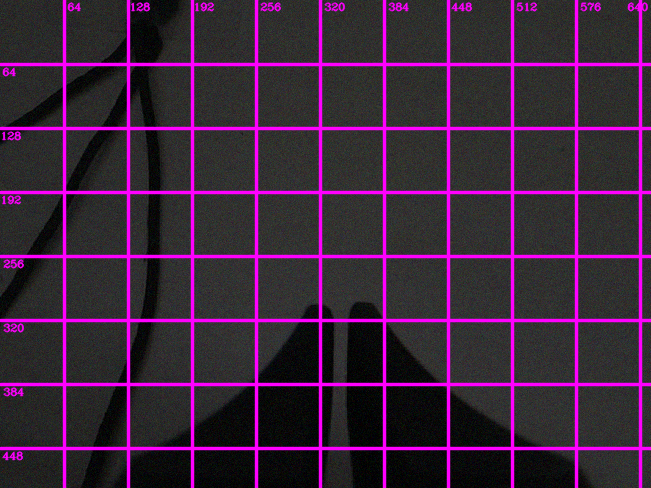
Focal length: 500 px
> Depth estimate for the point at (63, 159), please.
The depth is 31.8 cm.
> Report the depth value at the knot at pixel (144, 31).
Approximately 33.7 cm.
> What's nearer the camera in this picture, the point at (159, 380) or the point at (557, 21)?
The point at (159, 380) is the nearer one.
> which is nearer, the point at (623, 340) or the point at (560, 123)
Going with the point at (623, 340).
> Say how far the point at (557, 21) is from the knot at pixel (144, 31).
My estimate is 28.3 cm.
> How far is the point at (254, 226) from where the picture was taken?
30.0 cm or so.
